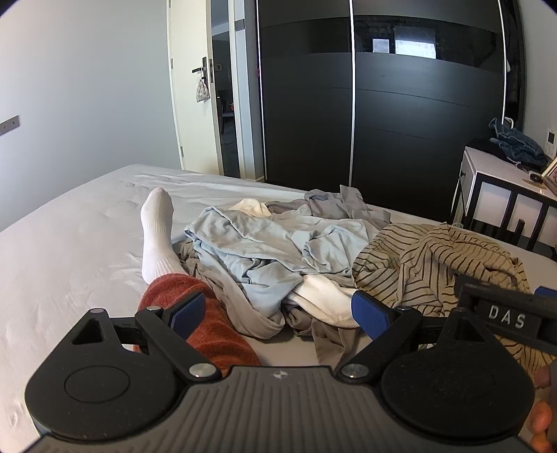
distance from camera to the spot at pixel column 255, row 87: 1.81 metres
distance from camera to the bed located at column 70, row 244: 0.57 metres
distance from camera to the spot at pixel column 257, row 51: 1.67 metres
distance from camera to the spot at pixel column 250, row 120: 1.91 metres
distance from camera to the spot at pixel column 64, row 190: 1.46 metres
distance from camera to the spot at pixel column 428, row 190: 1.49 metres
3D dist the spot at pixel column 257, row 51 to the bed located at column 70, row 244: 1.88 metres
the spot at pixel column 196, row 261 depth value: 0.52 metres
